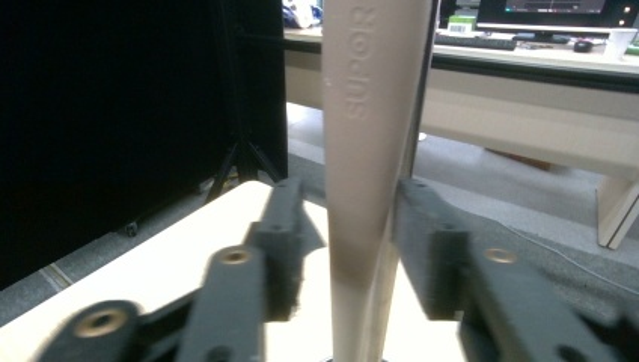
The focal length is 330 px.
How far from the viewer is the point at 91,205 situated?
1337 millimetres

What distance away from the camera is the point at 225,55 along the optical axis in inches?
57.69

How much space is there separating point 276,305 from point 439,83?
173.9 centimetres

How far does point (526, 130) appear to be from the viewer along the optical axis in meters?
1.50

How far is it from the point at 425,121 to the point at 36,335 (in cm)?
172.0

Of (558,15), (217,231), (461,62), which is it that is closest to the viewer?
(217,231)

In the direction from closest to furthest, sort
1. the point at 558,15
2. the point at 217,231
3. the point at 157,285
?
1. the point at 157,285
2. the point at 217,231
3. the point at 558,15

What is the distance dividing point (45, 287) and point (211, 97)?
1.05 meters

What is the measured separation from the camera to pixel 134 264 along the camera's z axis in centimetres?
49.8

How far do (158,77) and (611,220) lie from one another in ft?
6.83

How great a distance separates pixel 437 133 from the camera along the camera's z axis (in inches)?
69.08

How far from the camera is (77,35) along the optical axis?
1090mm

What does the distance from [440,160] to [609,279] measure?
1132mm

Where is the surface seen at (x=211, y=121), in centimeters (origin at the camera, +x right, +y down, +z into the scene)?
(-54.1, -29.9, 165.2)

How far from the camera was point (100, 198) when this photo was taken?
1.35 m

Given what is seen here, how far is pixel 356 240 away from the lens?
99 mm

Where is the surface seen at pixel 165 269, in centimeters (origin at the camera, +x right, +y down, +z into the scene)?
(-23.0, 13.3, 48.9)

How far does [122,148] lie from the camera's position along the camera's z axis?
135.1cm

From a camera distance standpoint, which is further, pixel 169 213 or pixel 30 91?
pixel 169 213

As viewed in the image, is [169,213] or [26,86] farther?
[169,213]

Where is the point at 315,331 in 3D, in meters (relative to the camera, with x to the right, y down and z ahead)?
(-0.004, 0.183, 0.398)

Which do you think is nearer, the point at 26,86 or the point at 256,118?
the point at 26,86

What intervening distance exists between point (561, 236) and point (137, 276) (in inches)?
73.06
